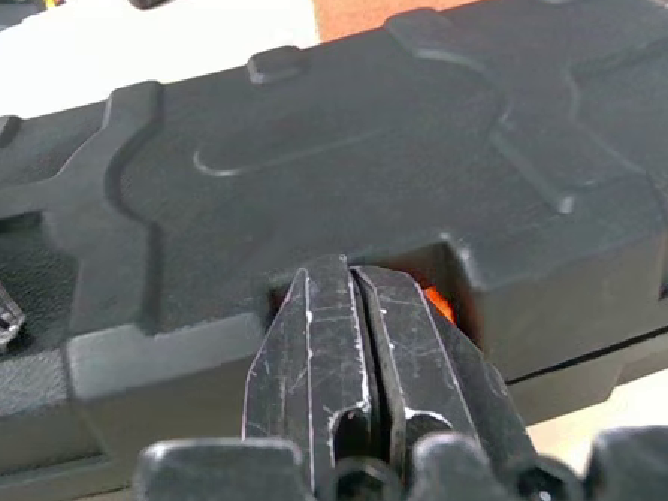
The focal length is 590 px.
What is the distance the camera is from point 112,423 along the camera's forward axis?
108 mm

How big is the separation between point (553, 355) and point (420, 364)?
0.204ft

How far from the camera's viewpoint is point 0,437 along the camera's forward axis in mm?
108

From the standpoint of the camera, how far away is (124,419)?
108 mm

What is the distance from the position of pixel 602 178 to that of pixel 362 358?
0.238 ft

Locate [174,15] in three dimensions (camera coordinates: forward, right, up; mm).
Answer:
(406, -110, 161)

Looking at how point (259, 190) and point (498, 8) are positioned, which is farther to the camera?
point (498, 8)

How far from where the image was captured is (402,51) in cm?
17.9

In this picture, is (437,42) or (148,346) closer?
(148,346)

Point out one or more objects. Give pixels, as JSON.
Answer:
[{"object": "small orange latch", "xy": [443, 304]}]

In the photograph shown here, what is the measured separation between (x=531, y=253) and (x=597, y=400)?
0.174ft

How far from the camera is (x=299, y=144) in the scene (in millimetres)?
148

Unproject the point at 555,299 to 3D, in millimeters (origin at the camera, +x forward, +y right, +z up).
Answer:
(113, 42, -9)

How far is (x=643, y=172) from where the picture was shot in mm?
116

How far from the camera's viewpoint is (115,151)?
15.8 cm

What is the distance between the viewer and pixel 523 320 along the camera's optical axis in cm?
11.4

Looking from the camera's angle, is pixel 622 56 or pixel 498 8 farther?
pixel 498 8

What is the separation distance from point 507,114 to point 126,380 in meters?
0.10
